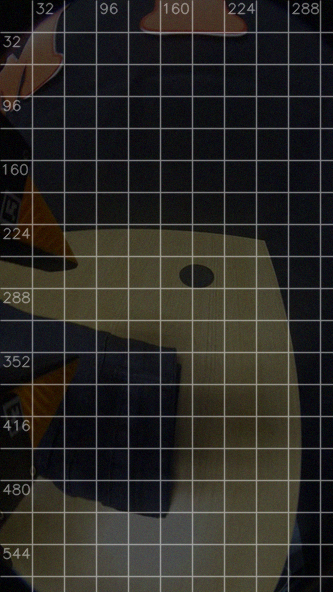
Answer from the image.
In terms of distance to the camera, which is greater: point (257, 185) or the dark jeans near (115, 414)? Point (257, 185)
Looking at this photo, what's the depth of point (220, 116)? Approximately 24.4 cm
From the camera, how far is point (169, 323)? Approximately 27.2 cm
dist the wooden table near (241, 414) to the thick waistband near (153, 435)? Approximately 9.9 cm
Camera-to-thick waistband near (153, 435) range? Approximately 16.8 cm
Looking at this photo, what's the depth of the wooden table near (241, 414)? Approximately 18.8 cm
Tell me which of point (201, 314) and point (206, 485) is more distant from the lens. Point (201, 314)
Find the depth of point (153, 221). Approximately 43.2 cm
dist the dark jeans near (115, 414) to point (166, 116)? Approximately 39.9 cm
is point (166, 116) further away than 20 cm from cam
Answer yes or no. Yes
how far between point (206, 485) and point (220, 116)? Approximately 45.0 cm
